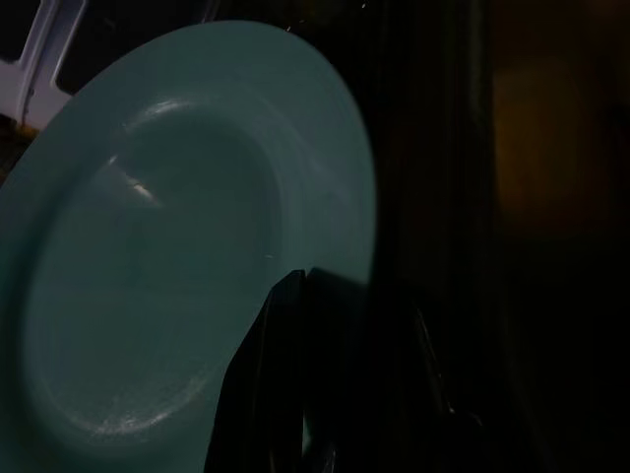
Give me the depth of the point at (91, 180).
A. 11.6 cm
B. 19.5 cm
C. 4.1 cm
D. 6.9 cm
B
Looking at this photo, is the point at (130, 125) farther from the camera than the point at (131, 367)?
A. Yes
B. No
A
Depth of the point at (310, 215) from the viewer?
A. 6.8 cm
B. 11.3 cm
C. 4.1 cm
B
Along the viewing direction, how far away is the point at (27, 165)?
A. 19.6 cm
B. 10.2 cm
A
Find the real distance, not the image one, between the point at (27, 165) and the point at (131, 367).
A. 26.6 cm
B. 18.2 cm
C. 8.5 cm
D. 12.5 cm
D
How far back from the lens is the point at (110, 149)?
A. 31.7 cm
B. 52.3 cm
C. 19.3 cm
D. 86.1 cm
C
